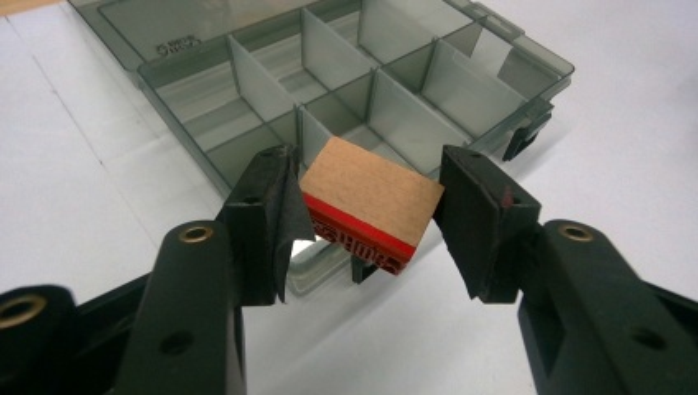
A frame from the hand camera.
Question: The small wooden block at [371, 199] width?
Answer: 3.6 cm.

